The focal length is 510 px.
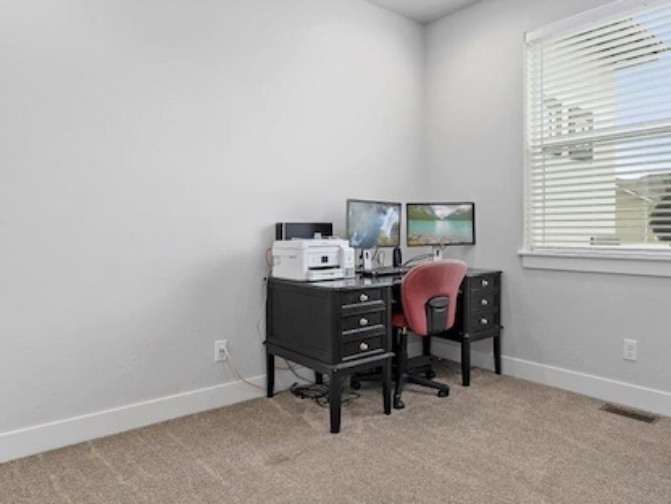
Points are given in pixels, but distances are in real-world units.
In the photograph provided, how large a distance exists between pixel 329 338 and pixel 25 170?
1.68m

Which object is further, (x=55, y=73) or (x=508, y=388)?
(x=508, y=388)

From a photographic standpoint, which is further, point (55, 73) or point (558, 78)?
point (558, 78)

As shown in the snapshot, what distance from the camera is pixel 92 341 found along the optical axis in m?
2.70

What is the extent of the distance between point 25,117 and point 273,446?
6.44 ft

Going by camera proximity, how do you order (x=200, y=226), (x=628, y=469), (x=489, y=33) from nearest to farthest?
(x=628, y=469), (x=200, y=226), (x=489, y=33)

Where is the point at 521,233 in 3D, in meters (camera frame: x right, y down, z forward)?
(1.32, -0.13, 3.49)

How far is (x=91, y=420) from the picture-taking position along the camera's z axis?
8.83 ft

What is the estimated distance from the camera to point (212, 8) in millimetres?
3024

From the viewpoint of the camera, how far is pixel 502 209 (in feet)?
11.8

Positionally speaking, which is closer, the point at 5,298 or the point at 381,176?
the point at 5,298

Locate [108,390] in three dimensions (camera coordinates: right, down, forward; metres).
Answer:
(-1.17, 0.72, 2.76)

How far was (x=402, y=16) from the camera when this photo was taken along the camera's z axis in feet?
13.1

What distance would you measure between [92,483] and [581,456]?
216 centimetres

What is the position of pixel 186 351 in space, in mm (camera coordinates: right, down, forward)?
(-852, 569, 3014)

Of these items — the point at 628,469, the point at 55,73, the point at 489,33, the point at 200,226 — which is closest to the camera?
the point at 628,469

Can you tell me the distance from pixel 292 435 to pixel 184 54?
2.18 meters

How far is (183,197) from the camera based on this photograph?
2.96m

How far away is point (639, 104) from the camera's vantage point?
2.86 m

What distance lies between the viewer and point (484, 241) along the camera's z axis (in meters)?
3.74

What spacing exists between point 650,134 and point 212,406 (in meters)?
3.02

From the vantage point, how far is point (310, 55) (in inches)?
136

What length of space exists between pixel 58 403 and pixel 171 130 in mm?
1518
